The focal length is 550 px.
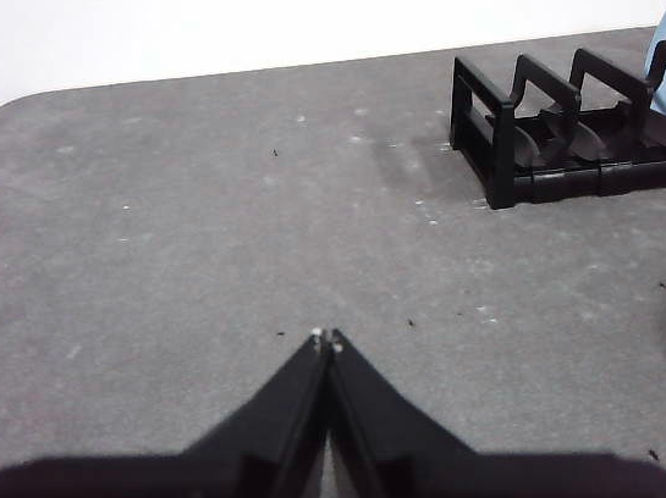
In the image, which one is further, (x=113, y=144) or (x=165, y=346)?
(x=113, y=144)

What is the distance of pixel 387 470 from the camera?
0.069m

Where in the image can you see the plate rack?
(563,132)

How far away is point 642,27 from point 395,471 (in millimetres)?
886

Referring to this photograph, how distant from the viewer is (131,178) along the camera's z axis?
0.485m

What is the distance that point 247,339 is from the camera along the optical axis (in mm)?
308

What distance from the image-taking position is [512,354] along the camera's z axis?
0.940ft

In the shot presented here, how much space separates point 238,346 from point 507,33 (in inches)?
25.48

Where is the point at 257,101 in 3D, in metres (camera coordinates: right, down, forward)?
(-0.086, -0.167, 0.625)

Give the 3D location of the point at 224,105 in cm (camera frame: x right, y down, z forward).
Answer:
(-12.4, -16.3, 62.6)

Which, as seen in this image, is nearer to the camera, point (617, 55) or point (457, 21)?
point (617, 55)

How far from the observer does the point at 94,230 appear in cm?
41.7

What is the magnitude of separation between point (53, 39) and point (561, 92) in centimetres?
61.6

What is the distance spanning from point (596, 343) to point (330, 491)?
0.510 ft

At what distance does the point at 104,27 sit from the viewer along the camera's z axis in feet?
2.273

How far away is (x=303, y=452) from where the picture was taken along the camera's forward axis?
9.4 centimetres

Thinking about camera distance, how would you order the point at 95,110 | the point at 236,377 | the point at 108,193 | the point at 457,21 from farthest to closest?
the point at 457,21, the point at 95,110, the point at 108,193, the point at 236,377

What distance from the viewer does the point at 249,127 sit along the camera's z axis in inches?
22.16
